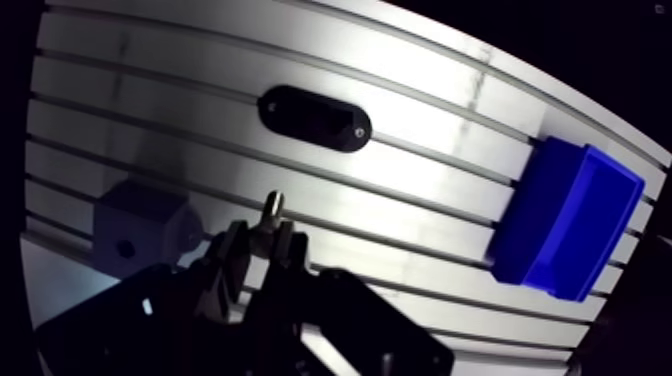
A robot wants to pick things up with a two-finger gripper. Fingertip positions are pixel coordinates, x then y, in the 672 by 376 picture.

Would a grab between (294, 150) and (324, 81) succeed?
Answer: Yes

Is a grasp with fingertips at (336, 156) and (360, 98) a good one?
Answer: Yes

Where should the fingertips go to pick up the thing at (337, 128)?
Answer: [[301, 147], [324, 86]]

